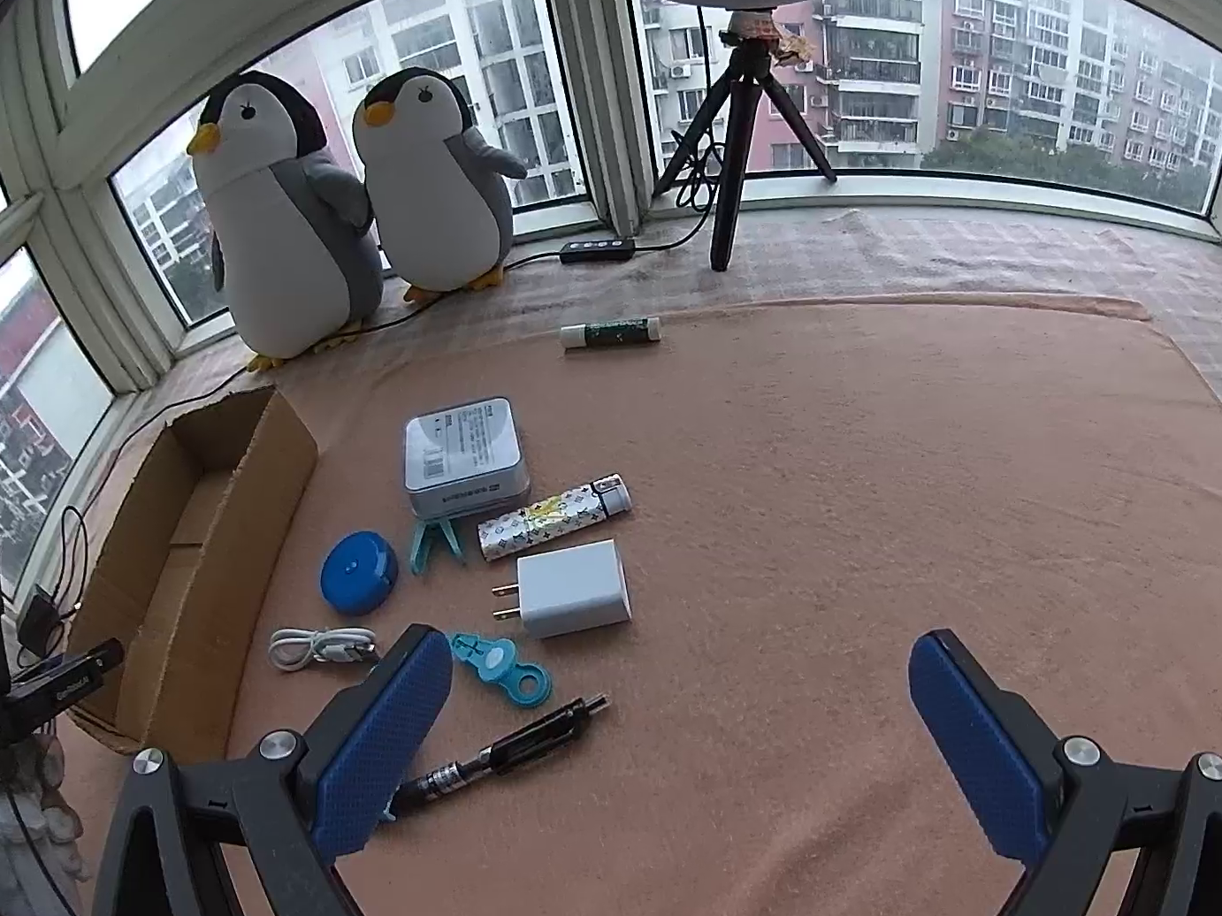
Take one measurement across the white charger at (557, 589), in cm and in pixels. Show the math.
Physical size: about 3.8 cm
Edge pixels: (550, 552), (566, 632)
Size in pixels = sqrt((566 - 550)^2 + (632 - 552)^2) = 82 px
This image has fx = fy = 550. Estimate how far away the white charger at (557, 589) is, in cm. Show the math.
Depth = focal length * physical size / size in pixels = 550 * 3.8 / 82 = 25.5 cm
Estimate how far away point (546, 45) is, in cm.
38.3
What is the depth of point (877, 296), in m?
0.386
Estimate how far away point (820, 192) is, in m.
0.495
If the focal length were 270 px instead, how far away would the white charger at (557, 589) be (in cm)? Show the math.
Depth = focal length * physical size / size in pixels = 270 * 3.8 / 82 = 12.5 cm
